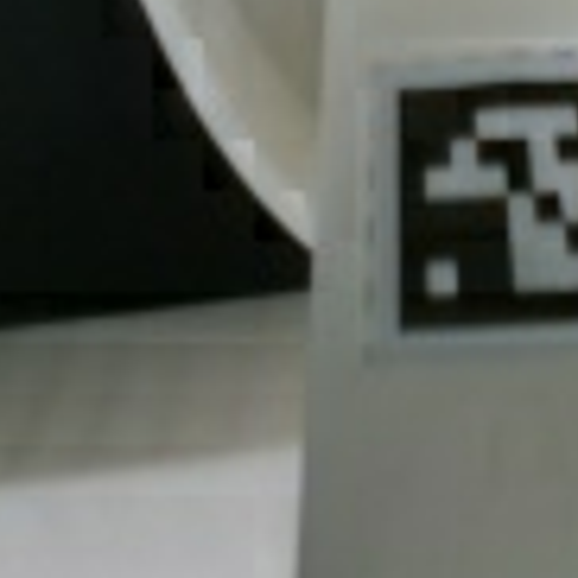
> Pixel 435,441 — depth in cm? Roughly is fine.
Around 7 centimetres
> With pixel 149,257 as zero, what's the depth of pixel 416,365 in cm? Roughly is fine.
Around -10 centimetres
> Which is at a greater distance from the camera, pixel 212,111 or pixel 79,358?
Pixel 79,358
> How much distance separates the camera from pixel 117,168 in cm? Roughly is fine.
Around 17 centimetres
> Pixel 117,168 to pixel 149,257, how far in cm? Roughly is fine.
Around 1 centimetre
